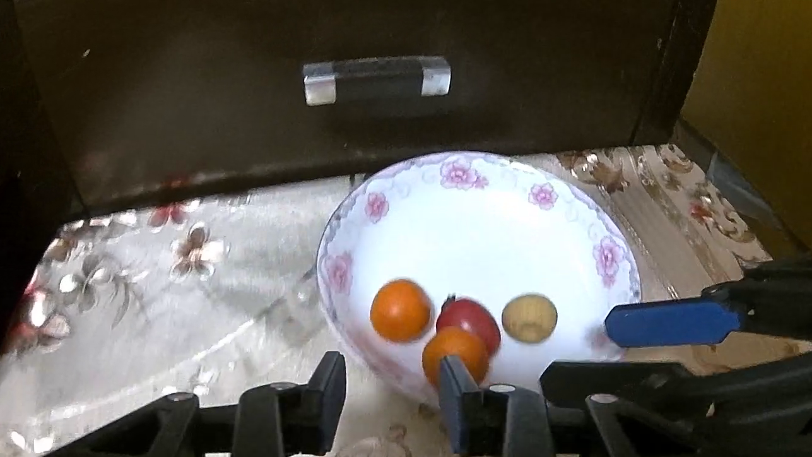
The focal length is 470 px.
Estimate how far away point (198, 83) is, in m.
0.259
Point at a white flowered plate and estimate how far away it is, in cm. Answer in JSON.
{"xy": [488, 228], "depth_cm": 29.8}
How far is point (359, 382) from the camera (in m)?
0.240
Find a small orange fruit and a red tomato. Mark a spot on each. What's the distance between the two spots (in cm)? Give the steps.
Small orange fruit: at (400, 311), depth ≈ 23.1 cm
Red tomato: at (467, 314), depth ≈ 22.6 cm
Gap in the image plane ≈ 3.3 cm
Depth gap = 23.1 - 22.6 = 0.5 cm
Total distance = sqrt(gap in the image plane^2 + depth gap^2) = sqrt(3.3^2 + 0.5^2) = 3.3 cm
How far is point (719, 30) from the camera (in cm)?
66.2
